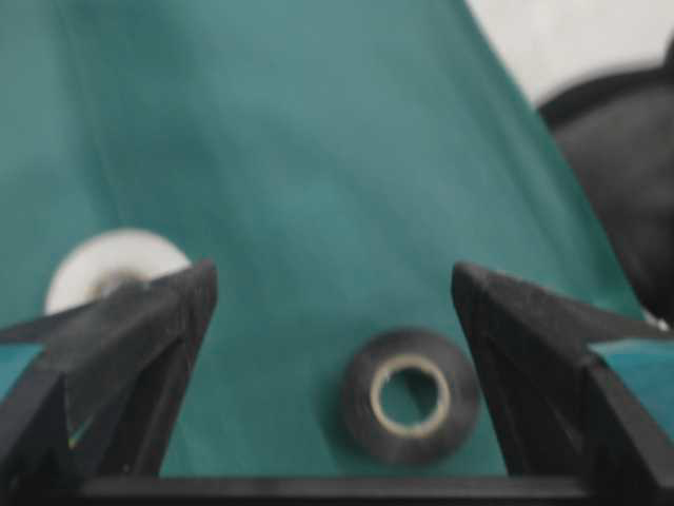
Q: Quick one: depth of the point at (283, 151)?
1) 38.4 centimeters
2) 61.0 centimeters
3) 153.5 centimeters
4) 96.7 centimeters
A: 1)
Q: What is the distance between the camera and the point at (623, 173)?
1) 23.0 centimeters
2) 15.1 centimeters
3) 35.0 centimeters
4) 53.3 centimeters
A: 4)
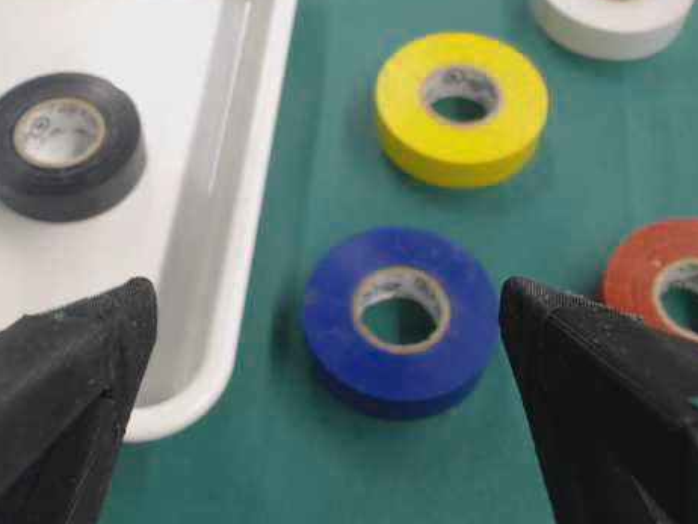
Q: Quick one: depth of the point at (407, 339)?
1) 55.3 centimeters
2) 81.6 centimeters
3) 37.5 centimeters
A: 3)
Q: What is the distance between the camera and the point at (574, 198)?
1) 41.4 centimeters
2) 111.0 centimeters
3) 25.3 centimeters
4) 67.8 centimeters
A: 1)
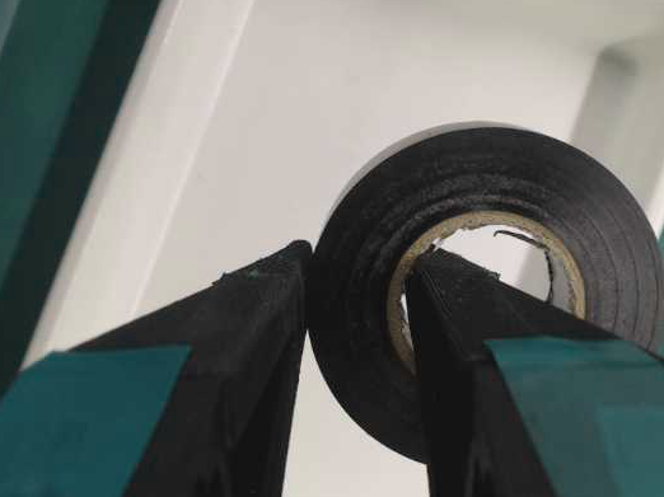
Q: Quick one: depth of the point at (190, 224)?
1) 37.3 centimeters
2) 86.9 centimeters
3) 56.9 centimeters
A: 1)
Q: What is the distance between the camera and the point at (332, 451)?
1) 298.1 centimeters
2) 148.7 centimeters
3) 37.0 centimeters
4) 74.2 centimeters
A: 3)
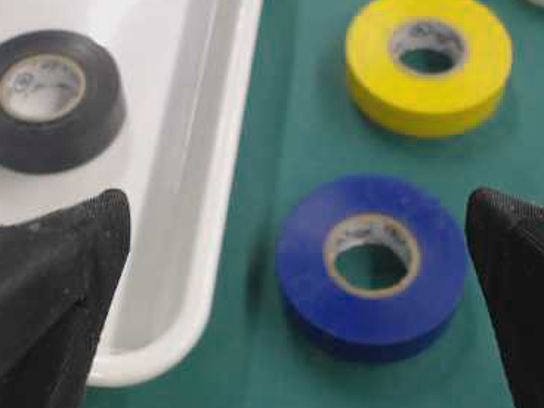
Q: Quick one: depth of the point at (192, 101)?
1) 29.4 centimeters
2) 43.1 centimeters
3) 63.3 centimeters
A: 2)
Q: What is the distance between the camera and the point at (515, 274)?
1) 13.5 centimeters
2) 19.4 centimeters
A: 1)
